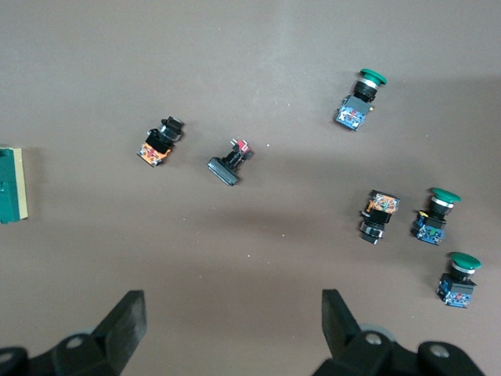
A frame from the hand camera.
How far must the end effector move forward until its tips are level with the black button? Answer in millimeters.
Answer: roughly 295 mm
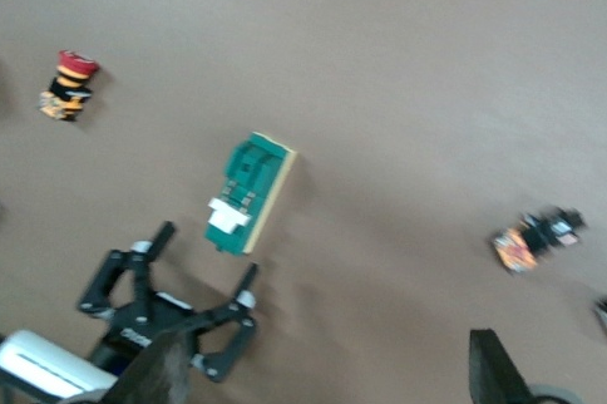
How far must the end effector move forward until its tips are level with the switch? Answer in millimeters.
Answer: roughly 314 mm
